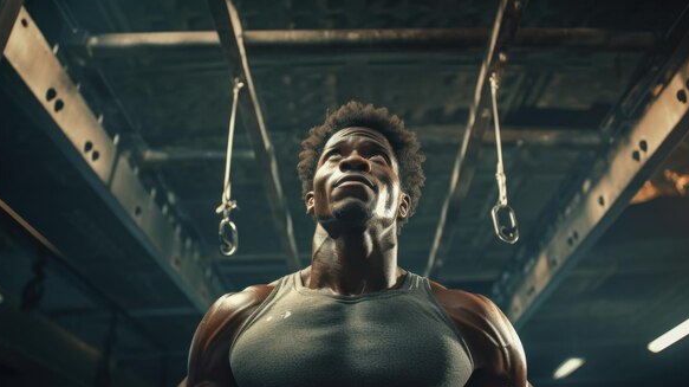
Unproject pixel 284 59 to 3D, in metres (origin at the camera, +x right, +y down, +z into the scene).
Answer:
(-0.36, -0.81, 3.22)

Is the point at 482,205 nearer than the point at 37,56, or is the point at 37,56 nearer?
the point at 37,56

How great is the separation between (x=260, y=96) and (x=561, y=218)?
262cm

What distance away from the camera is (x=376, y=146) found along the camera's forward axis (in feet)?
7.09

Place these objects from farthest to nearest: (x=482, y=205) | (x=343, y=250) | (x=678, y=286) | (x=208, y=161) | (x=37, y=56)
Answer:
(x=678, y=286), (x=482, y=205), (x=208, y=161), (x=37, y=56), (x=343, y=250)

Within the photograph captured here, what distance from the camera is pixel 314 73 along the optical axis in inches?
132

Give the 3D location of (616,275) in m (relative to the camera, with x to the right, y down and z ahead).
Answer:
(2.99, 0.90, 5.86)

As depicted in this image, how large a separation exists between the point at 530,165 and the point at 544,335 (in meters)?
4.37

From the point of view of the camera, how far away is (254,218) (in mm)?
4937

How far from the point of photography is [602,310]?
6.93 metres

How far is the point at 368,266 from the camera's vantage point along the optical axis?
1.97 m

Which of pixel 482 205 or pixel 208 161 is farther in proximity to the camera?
pixel 482 205

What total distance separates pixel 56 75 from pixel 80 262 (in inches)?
120

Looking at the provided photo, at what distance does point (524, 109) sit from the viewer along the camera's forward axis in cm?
377

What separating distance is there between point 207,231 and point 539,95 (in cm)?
317

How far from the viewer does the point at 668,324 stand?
7421mm

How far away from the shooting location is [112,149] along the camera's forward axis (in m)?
3.49

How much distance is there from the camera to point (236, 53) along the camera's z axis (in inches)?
103

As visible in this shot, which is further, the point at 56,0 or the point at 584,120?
the point at 584,120

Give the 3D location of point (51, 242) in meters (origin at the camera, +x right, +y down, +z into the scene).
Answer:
(-2.71, 0.45, 4.90)

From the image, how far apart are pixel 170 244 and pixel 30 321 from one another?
240 centimetres

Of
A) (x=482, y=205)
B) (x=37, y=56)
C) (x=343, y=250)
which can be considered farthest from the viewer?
(x=482, y=205)

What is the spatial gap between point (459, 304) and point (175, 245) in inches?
127
